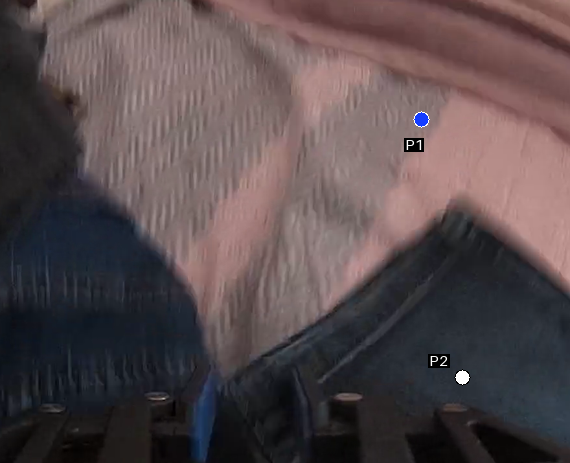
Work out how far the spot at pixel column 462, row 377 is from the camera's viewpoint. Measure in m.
0.181 meters

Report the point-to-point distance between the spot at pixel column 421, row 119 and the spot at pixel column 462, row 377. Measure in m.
0.168 meters

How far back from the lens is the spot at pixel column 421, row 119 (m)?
0.287 meters

